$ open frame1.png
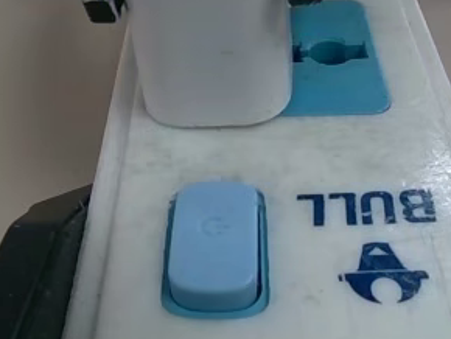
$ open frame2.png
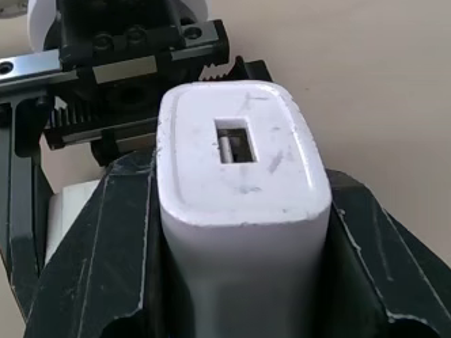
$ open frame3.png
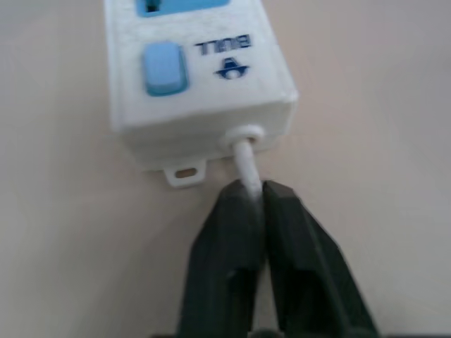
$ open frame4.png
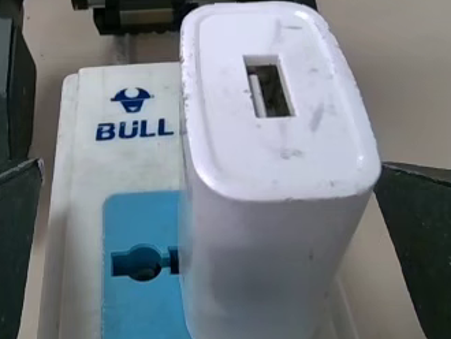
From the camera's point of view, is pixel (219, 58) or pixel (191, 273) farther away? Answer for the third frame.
Pixel (219, 58).
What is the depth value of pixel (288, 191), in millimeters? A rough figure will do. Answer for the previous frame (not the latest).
89 mm.
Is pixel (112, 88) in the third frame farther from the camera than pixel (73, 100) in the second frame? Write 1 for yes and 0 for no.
0
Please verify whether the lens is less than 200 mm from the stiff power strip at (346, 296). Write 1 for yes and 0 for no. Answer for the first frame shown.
1
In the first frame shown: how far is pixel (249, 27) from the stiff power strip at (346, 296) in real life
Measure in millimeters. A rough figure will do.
36 mm.
